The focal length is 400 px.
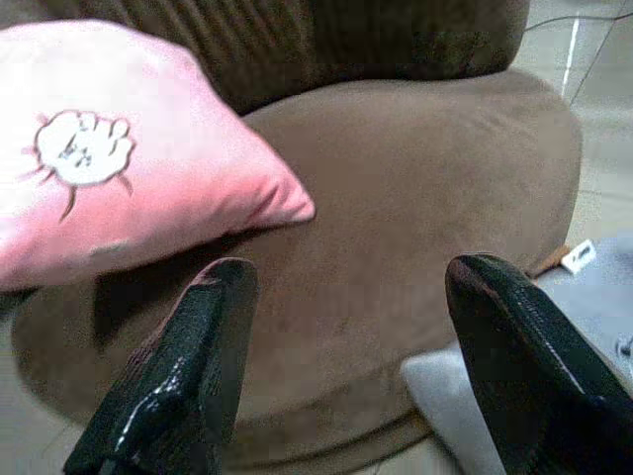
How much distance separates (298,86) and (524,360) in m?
0.722

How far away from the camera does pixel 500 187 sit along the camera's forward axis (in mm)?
417

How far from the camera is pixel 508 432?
7.5 cm

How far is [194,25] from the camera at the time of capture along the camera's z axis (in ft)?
2.087

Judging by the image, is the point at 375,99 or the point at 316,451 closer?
the point at 316,451

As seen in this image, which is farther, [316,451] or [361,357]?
[316,451]

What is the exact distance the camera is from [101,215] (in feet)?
1.022

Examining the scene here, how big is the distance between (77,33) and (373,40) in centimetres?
41.7

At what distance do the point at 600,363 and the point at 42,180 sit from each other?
36.0cm

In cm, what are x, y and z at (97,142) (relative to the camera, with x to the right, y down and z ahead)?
(-18.5, -8.0, 33.3)

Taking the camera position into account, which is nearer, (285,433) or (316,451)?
(285,433)

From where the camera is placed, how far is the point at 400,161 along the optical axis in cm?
46.0

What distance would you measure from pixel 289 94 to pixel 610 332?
59.7 centimetres

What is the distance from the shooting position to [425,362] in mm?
341

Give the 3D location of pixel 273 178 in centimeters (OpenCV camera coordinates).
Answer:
(-4.6, -5.8, 39.0)

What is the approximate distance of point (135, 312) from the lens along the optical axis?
1.340 ft

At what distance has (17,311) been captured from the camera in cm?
51.4

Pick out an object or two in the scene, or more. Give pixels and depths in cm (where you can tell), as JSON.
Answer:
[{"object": "pink pillow", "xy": [99, 148], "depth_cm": 32.9}, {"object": "grey pillow", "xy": [584, 326]}]
